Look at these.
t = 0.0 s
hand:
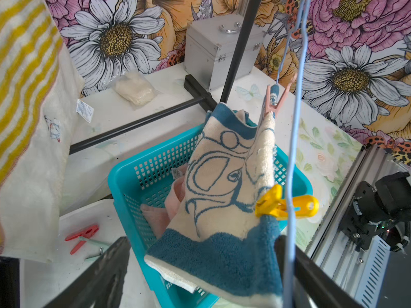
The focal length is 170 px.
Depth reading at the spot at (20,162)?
192 millimetres
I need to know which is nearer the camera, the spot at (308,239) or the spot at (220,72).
the spot at (308,239)
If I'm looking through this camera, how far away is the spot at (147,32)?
553 millimetres
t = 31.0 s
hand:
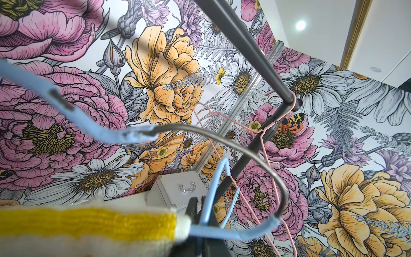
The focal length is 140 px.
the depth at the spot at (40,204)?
456 millimetres
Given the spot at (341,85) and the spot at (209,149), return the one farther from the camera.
the spot at (209,149)
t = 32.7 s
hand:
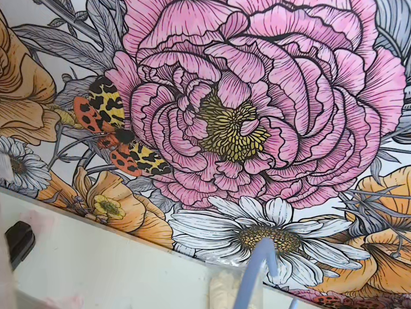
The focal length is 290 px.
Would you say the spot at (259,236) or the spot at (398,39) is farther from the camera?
the spot at (259,236)
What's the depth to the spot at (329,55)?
293 millimetres
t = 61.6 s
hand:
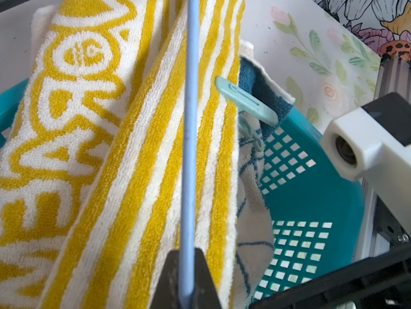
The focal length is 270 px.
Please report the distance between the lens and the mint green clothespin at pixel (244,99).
192 millimetres
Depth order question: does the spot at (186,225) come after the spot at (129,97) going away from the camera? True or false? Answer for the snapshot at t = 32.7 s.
true
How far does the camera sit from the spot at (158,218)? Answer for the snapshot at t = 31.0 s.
69 millimetres
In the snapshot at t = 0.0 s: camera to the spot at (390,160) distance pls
621 millimetres
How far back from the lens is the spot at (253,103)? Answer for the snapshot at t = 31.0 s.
796 millimetres
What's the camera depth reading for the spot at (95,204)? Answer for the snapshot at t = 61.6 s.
132 millimetres
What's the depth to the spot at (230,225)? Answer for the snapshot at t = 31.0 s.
801 millimetres
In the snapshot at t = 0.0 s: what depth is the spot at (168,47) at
643 millimetres
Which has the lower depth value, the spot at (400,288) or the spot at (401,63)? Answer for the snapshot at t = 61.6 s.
the spot at (400,288)
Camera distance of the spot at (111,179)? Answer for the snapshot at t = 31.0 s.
574 millimetres
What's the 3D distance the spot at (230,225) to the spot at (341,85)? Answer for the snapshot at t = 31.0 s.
817 millimetres
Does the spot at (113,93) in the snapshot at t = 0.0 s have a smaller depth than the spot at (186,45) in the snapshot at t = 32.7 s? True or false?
false
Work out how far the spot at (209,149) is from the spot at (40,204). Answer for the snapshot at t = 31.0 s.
735 millimetres
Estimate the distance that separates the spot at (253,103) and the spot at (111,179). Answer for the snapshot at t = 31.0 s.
753 millimetres
